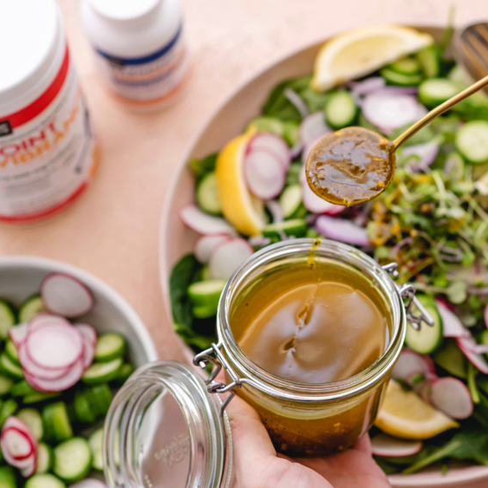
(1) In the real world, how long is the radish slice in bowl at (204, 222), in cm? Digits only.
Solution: 3.3
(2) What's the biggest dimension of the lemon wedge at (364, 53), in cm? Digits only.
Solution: 7.1
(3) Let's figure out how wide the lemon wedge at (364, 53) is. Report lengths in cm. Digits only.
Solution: 2.7
